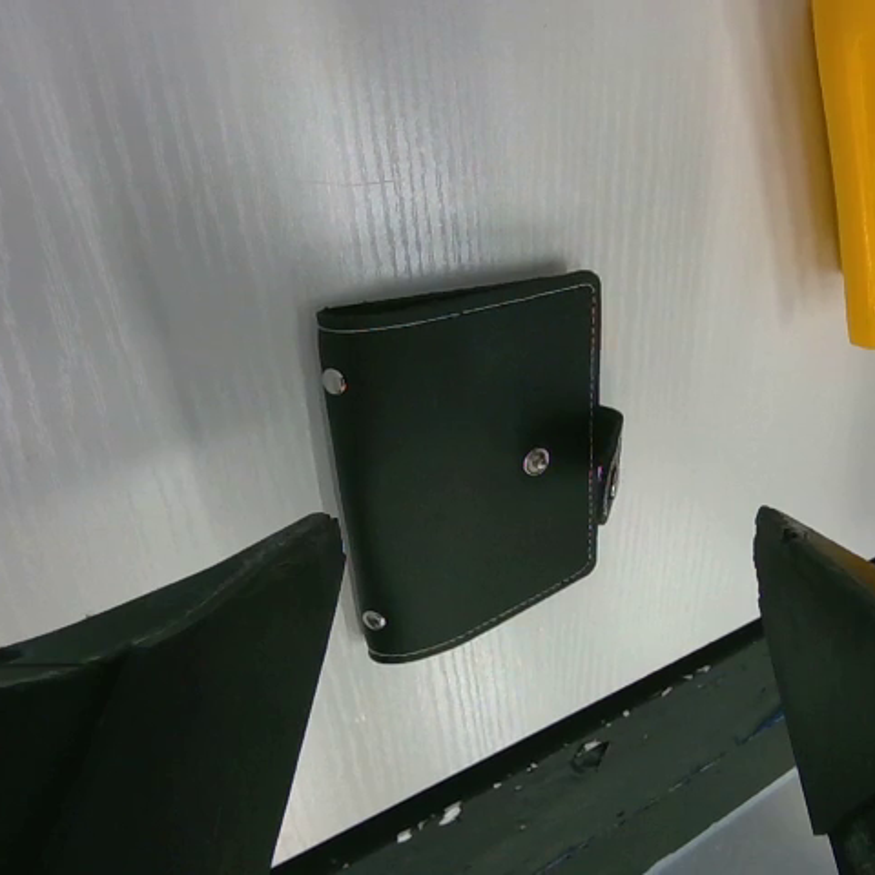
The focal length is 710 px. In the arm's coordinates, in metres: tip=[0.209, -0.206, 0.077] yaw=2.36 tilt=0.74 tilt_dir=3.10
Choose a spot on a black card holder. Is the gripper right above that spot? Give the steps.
Black card holder: at (476, 442)
Going straight down, the gripper lands at: (440, 449)
Offset right in the image ≈ 0.011 m
Offset up in the image ≈ -0.001 m
Image right, in the arm's axes = (cos(yaw), sin(yaw)) = (cos(2.36), sin(2.36)) = (-0.710, 0.704)
Image up, in the arm's axes = (-sin(yaw), cos(yaw)) = (-0.704, -0.710)
Move = offset right × image right + offset up × image up = 0.011 × (-0.710, 0.704) + (-0.001) × (-0.704, -0.710) = (-0.007, 0.008) m
New position = tip + move = (0.209, -0.206) + (-0.007, 0.008) = (0.202, -0.198) m
Distance to move = √((-0.007)² + 0.008²) = 0.011 m
Lined up (within 0.02 m)? 0.011 < 0.02, so yes
